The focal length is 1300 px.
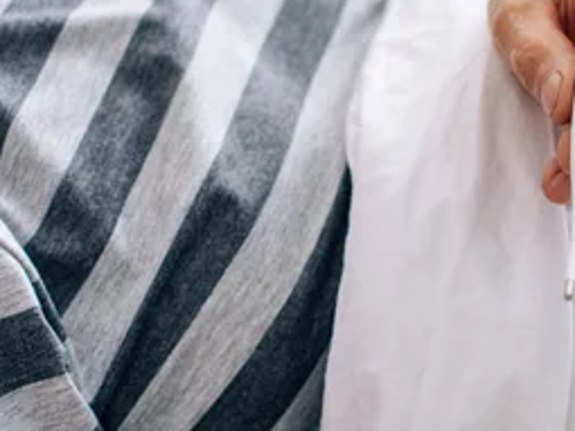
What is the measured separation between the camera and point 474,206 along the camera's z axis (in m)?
0.79

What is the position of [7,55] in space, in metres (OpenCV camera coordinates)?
(-0.18, -0.10, 0.86)

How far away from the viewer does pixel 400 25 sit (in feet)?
3.11

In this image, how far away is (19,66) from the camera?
86 centimetres

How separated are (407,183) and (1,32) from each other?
0.93 ft

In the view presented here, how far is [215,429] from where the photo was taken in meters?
0.84

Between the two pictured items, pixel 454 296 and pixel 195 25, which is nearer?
pixel 454 296

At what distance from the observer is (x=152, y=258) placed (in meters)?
0.83

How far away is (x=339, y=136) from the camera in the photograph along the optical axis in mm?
899

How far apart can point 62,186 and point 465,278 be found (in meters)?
0.26

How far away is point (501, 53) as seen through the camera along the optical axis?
32.5 inches

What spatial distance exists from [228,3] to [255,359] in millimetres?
269

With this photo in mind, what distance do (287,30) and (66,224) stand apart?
0.79ft

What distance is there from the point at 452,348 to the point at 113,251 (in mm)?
220

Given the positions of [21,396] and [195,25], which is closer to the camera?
[21,396]

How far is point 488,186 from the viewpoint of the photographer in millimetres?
802

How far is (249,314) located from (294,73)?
0.19m

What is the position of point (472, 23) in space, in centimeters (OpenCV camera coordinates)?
(13, -13, 90)

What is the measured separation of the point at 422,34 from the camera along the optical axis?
0.93 m

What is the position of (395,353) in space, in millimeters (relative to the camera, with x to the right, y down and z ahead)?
(66, 83, 785)
